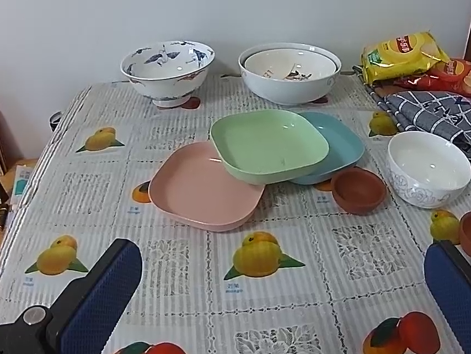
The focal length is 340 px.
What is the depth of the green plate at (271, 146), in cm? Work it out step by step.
True size ≈ 14.3 cm
Opposite edges: (218, 154), (325, 136)
Apparent size = sqrt((325 - 218)^2 + (154 - 136)^2) = 109 px
Depth = focal length * true size / apparent size = 340 * 14.3 / 109 = 44.6 cm
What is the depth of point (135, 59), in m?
0.614
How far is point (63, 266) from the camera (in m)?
0.317
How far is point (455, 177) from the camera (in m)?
0.428
